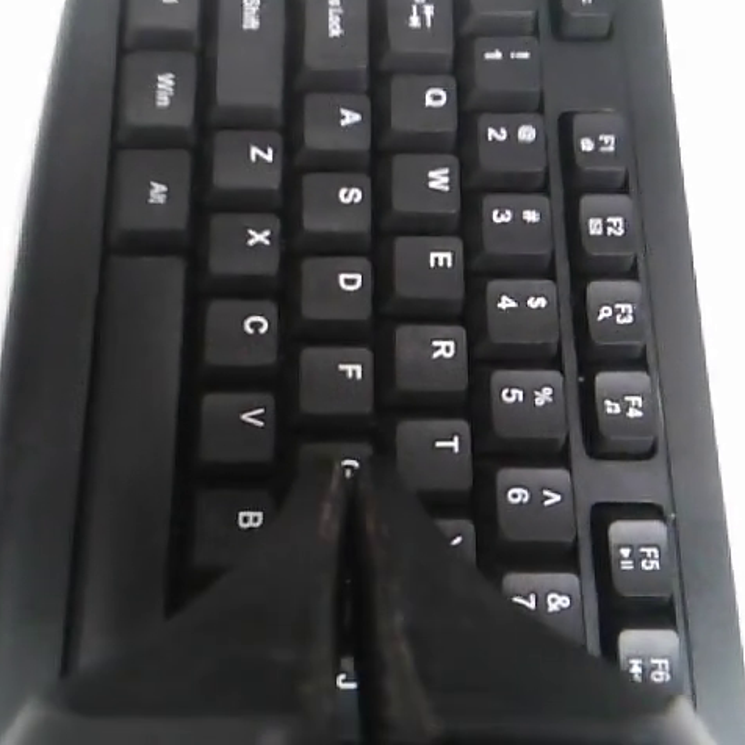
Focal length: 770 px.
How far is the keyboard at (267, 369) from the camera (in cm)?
15.7
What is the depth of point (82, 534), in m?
0.146
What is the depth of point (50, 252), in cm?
16.2
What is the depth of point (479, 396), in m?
0.153
